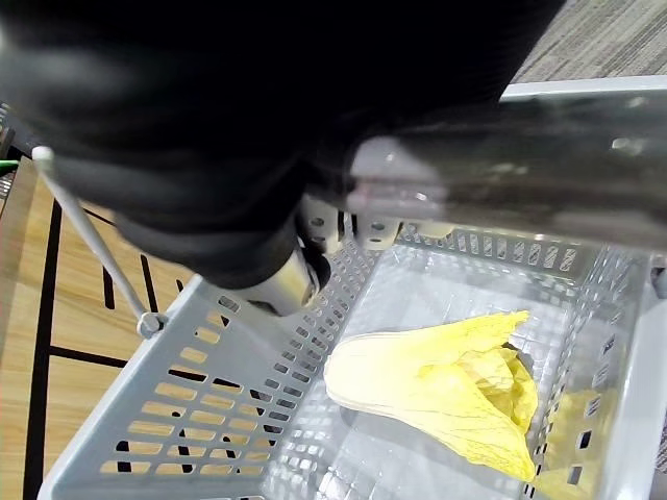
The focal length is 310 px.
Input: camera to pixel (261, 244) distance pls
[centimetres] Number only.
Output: 7.2
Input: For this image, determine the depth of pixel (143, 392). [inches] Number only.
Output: 7.8
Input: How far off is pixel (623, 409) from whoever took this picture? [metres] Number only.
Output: 0.113
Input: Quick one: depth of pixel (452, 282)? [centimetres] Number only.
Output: 33.7
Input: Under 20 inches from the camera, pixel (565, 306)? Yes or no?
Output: Yes
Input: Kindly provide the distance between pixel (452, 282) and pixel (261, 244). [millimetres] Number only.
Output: 306
